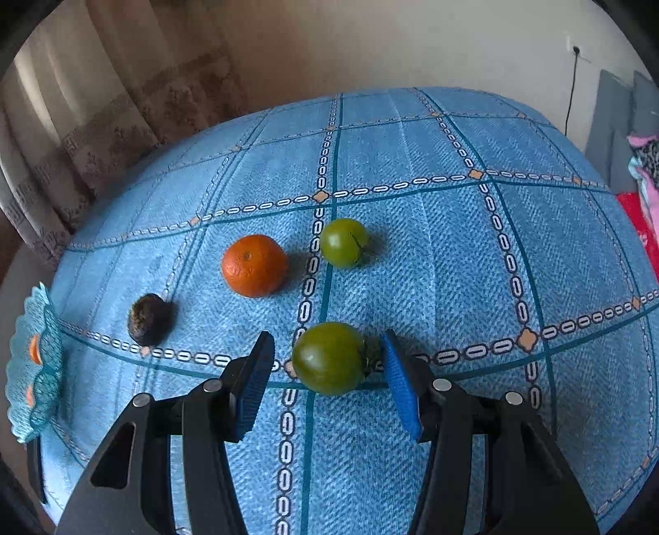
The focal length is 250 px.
I want the one farther from the camera, the spot at pixel x=543, y=290 or the spot at pixel x=412, y=415. the spot at pixel x=543, y=290
how far away is the spot at pixel x=239, y=327 from the camera in this shot
[cm] approx. 14.6 centimetres
Looking at this photo, what's the depth of the spot at pixel x=235, y=336, in cm? approx. 14.3 centimetres
camera to the spot at pixel x=342, y=182 longer than camera to the spot at pixel x=406, y=294? Return a boolean. true
